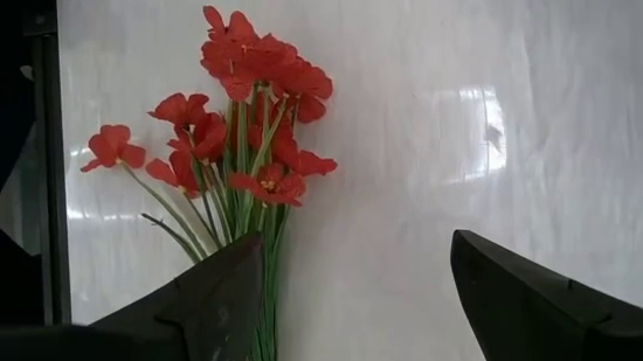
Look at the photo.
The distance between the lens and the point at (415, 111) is 8 inches.
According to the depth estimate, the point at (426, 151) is 8 inches from the camera.
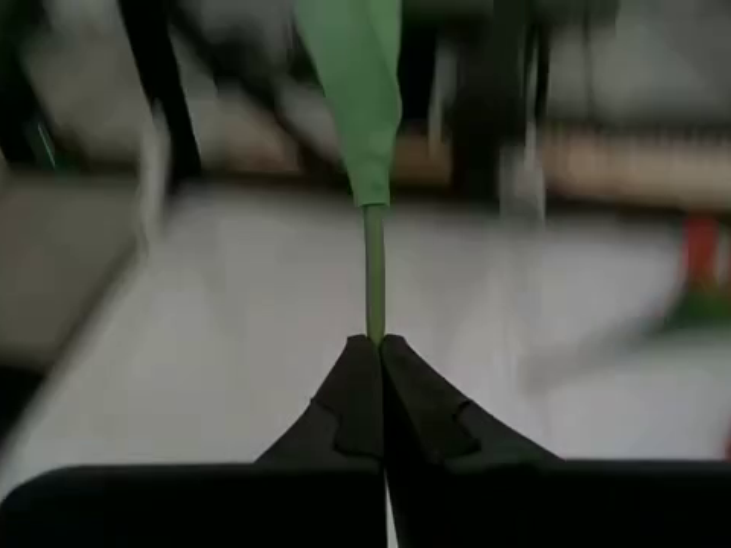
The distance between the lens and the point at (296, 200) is 24 inches.
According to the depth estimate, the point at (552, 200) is 23 inches from the camera.
